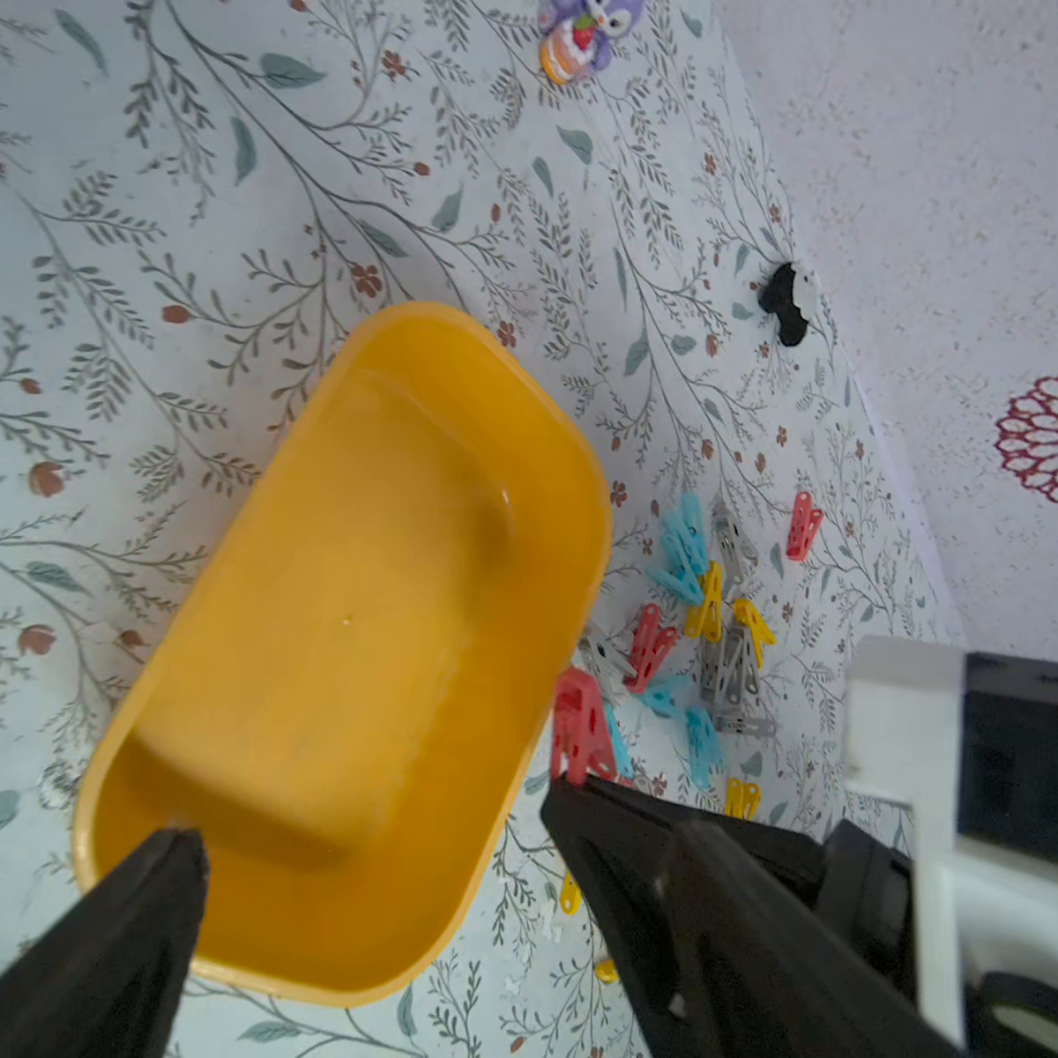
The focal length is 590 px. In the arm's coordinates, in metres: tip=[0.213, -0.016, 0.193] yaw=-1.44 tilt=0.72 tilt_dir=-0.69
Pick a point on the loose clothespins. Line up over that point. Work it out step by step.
Loose clothespins: at (699, 622)
Where the gripper would land: (217, 655)
Gap right in the picture ≈ 0.337 m
Gap up in the picture ≈ -0.019 m (measured parallel to the ground, though from here the point appears above the landing spot)
Picture right, in the arm's axes = (cos(yaw), sin(yaw)) = (cos(-1.44), sin(-1.44)) = (0.130, -0.991)
Picture up, in the arm's axes = (-sin(yaw), cos(yaw)) = (0.991, 0.130)
Move = gap right · picture right + gap up · picture up = 0.337 · (0.130, -0.991) + (-0.019) · (0.991, 0.130) = (0.025, -0.336) m
New position = tip + move = (0.213, -0.016) + (0.025, -0.336) = (0.238, -0.352) m
Length of the move = √(0.025² + (-0.336)²) = 0.337 m
Already lined up (within 0.02 m)? 0.337 ≥ 0.02, so no
